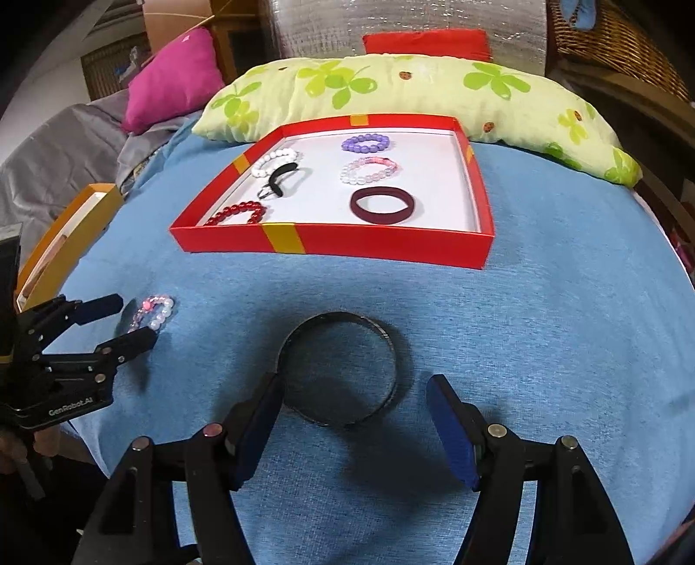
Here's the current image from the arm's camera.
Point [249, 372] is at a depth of 141 mm.
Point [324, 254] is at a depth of 185 mm.
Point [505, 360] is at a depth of 125 mm.
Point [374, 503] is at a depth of 97 mm.
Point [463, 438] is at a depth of 72 mm.
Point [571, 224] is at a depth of 186 mm.
